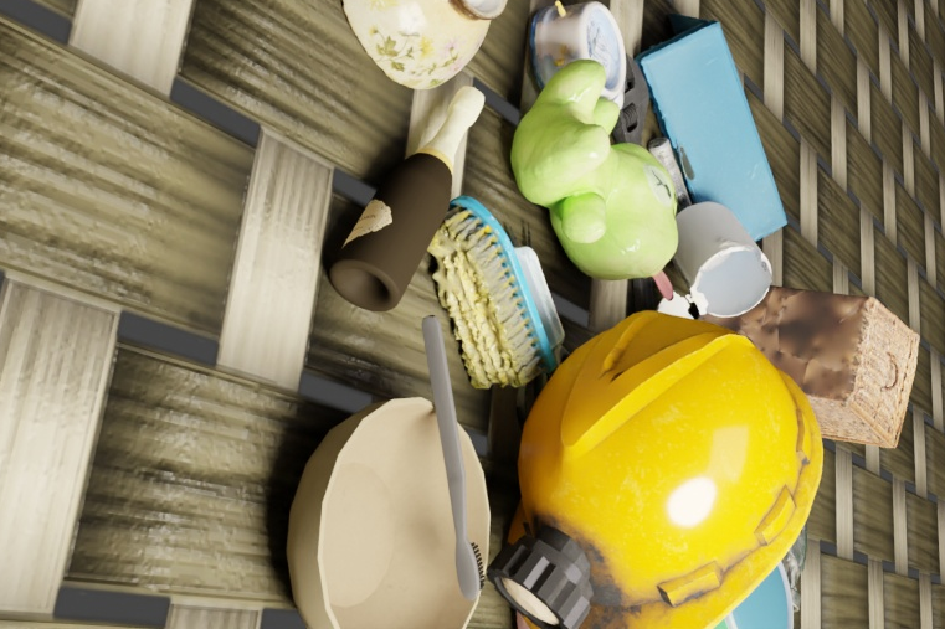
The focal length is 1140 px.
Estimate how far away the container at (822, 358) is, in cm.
107.8
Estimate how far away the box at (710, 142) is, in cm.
115.2
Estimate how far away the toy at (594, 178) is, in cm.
89.0
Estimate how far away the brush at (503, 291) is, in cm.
78.3
